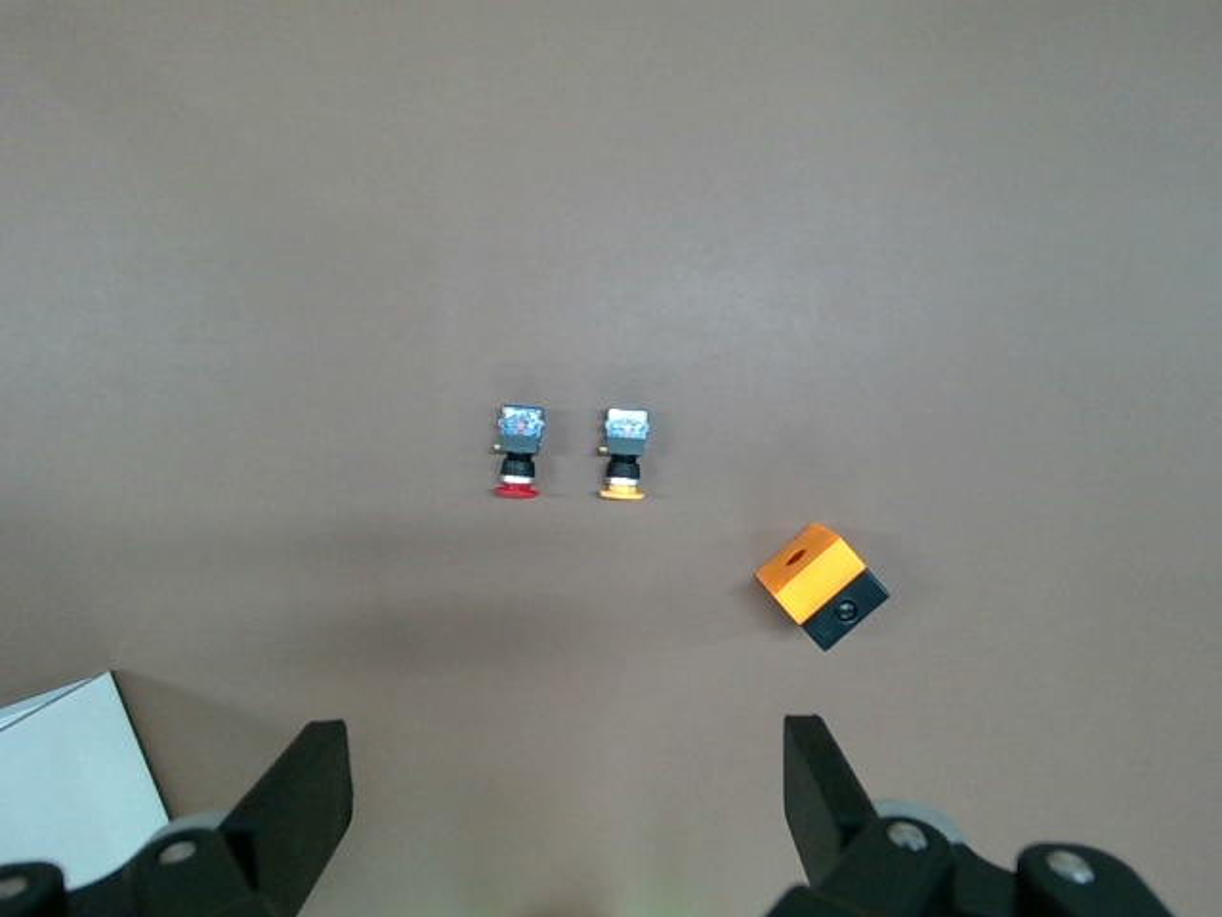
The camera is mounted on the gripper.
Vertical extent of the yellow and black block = 77 mm
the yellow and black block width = 86 mm
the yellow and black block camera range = 587 mm
